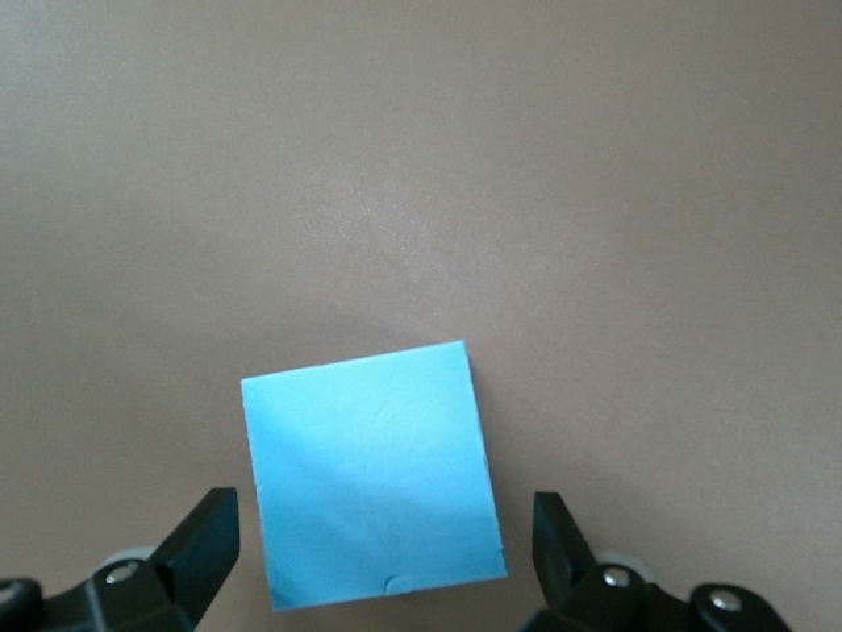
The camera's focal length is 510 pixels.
Question: lateral offset of the block seen at 371,472 from the gripper fingers?
Answer: The off-center distance of the block seen at 371,472 from the gripper centerline is 0.003 meters to the left.

